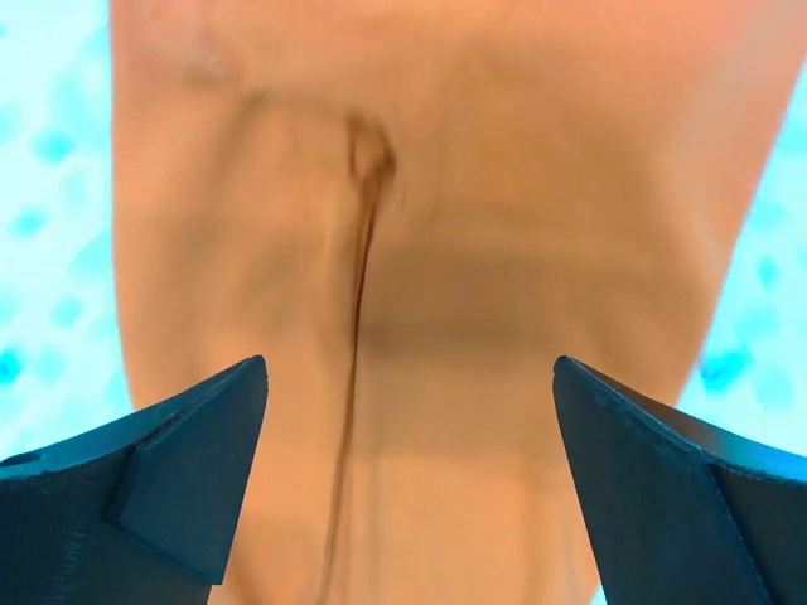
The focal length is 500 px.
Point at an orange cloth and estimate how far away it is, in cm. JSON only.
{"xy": [410, 201], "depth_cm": 16.7}
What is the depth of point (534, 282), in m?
0.174
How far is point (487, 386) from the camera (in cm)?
19.1
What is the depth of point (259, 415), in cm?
14.2
